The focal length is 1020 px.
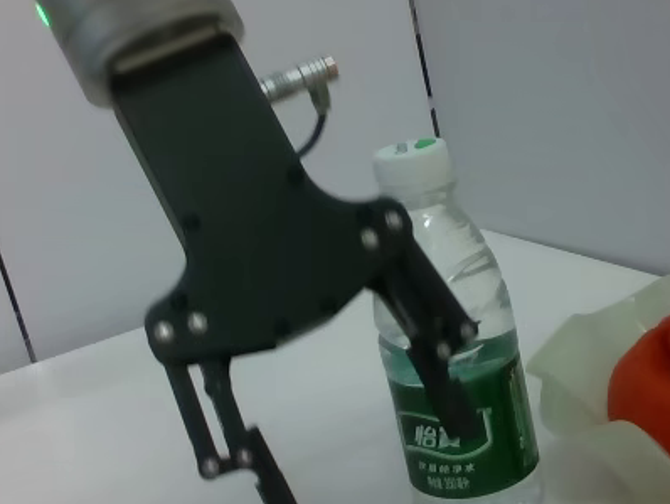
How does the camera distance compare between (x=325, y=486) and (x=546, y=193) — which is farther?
(x=546, y=193)

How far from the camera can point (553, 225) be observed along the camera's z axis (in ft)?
2.74

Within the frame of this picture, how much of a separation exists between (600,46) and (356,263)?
0.46 m

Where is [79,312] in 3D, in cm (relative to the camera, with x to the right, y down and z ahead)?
(-21.8, 5.2, 88.3)

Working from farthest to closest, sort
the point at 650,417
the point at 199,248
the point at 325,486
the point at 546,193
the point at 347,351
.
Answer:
the point at 546,193 > the point at 347,351 > the point at 325,486 > the point at 650,417 > the point at 199,248

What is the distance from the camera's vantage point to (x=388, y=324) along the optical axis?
43.0 cm

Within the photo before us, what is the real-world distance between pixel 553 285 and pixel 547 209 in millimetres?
102

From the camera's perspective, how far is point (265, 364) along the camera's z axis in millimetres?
726

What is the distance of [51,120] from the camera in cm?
84.5

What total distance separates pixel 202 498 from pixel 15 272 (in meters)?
0.38

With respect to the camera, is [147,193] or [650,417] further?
[147,193]

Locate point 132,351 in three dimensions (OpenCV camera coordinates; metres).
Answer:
(-0.161, 0.079, 0.820)

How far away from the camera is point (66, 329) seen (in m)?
0.88

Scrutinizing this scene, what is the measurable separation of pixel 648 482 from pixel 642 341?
0.08m

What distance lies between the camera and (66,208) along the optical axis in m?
0.86

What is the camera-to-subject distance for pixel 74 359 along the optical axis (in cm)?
83.2

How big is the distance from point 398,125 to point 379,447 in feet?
1.48

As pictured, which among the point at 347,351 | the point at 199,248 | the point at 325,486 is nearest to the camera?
the point at 199,248

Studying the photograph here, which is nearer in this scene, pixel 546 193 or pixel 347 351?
pixel 347 351

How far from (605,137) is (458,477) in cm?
38.1

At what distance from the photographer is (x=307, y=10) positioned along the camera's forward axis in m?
0.90

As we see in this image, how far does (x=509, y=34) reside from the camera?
2.654 ft

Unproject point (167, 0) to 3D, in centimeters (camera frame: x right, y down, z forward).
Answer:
(-5.0, -7.5, 31.1)
